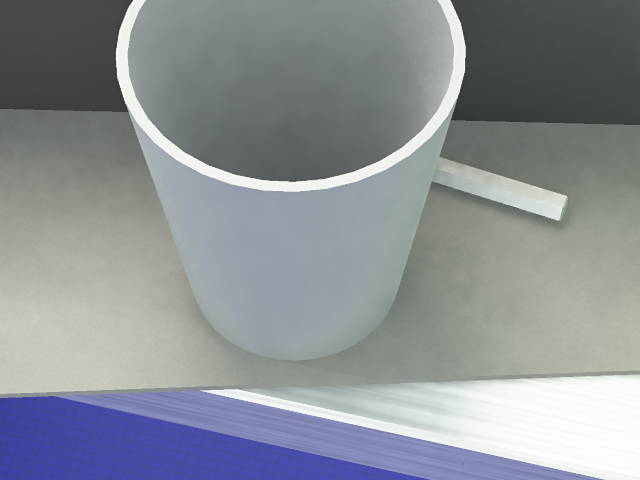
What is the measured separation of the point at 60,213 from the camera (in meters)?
0.60

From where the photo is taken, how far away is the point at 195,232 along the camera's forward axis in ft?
1.68

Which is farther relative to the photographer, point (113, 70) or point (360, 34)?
point (113, 70)

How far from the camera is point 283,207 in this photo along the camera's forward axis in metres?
0.48

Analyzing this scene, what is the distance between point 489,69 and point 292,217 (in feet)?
0.44

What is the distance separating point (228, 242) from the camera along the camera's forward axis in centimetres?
50.6

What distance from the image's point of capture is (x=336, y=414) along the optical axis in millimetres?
560

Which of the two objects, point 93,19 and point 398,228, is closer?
point 398,228

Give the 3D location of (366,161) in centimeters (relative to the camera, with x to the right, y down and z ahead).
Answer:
(1.4, -2.4, 57.7)

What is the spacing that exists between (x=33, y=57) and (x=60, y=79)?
13 millimetres

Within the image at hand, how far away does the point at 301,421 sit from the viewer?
566mm

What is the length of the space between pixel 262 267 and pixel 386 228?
3.5 cm

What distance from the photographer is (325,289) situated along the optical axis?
0.53 m

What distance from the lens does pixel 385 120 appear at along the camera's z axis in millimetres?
559

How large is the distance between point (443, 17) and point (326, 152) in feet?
0.29

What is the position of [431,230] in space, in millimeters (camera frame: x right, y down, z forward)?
(35, -3, 593)

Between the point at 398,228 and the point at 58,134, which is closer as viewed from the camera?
the point at 398,228
